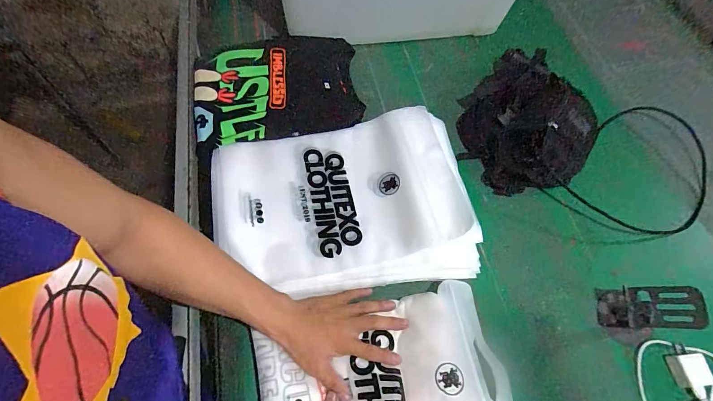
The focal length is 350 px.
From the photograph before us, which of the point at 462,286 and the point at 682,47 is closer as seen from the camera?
the point at 462,286

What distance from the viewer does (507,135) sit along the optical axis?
0.680 m

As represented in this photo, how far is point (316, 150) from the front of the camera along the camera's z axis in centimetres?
62.3

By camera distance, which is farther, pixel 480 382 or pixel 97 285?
pixel 480 382

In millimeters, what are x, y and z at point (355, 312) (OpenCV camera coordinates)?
(-2, 157, 496)

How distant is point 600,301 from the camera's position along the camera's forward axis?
1.875 feet

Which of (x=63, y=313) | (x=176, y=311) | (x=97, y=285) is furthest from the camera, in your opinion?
(x=176, y=311)

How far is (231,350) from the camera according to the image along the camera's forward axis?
497mm

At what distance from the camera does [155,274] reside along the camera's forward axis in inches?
15.33

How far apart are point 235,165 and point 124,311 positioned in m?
0.340

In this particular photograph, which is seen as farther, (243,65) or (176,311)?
(243,65)

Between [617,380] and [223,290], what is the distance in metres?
0.568

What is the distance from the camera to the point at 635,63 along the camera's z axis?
1036 mm

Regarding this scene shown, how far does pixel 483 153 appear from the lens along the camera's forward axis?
2.232 feet

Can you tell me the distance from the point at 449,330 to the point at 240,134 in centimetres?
46.4

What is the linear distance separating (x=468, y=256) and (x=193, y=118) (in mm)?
527

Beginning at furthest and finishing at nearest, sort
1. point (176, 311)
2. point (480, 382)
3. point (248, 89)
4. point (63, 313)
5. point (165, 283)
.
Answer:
point (248, 89) → point (176, 311) → point (480, 382) → point (165, 283) → point (63, 313)

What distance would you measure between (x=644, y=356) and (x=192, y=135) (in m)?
0.808

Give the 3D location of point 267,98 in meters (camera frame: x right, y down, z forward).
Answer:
(-0.167, -0.191, 0.667)

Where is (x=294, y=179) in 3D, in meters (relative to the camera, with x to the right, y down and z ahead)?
(-0.106, -0.035, 0.599)

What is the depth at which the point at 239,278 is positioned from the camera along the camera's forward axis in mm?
434

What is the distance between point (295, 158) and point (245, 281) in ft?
0.825

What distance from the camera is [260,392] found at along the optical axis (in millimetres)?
443
